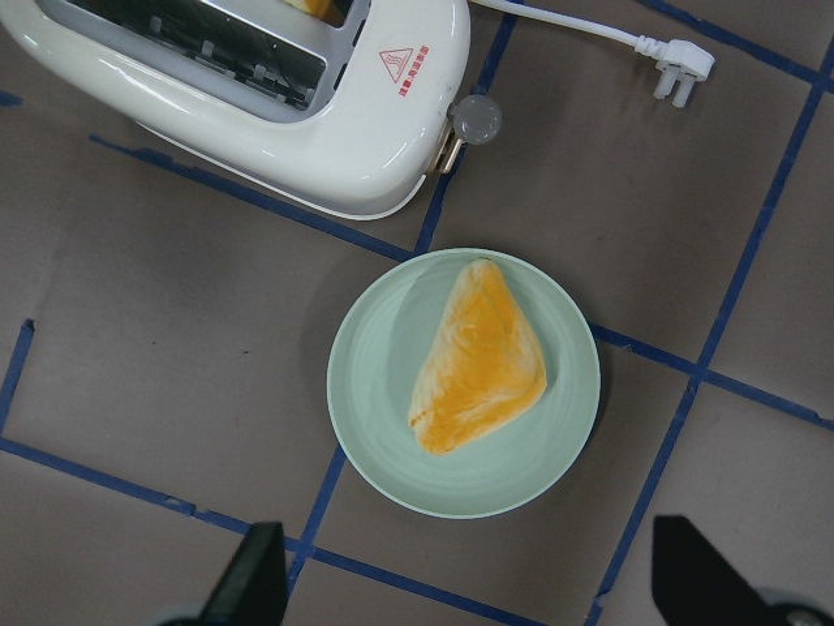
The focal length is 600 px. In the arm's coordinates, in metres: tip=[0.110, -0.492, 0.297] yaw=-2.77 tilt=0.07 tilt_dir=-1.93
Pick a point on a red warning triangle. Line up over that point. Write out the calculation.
Red warning triangle: at (395, 59)
Going straight down, the gripper lands at: (420, 380)
Error right in the image: about -0.015 m
Error up in the image: about 0.173 m
Image right, in the arm's axes = (cos(yaw), sin(yaw)) = (cos(-2.77), sin(-2.77)) = (-0.932, -0.363)
Image up, in the arm's axes = (-sin(yaw), cos(yaw)) = (0.363, -0.932)
Move = error right * image right + error up * image up = -0.015 * (-0.932, -0.363) + 0.173 * (0.363, -0.932) = (0.077, -0.156) m
Goal = tip + move = (0.110, -0.492) + (0.077, -0.156) = (0.187, -0.648) m
Length of the move = sqrt(0.077^2 + (-0.156)^2) = 0.174 m
Already lined up (within 0.02 m)? 0.174 >= 0.02, so no
